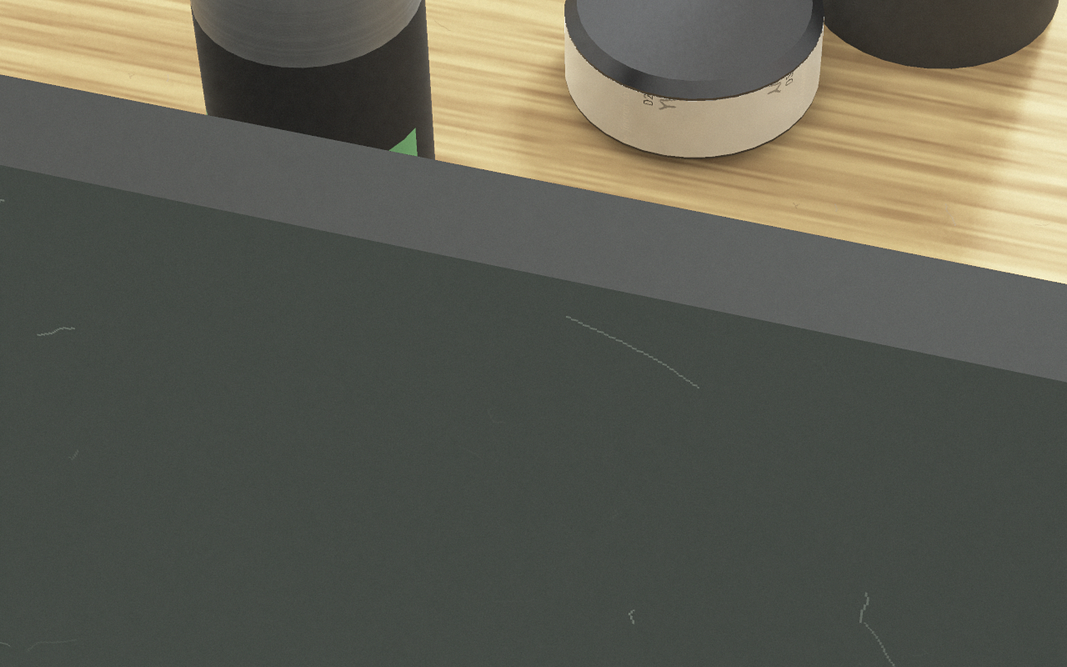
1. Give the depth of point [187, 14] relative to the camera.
37.5 inches
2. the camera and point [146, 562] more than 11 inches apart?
yes
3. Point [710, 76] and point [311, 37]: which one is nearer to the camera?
point [311, 37]
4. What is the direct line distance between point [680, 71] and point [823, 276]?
17.8 inches
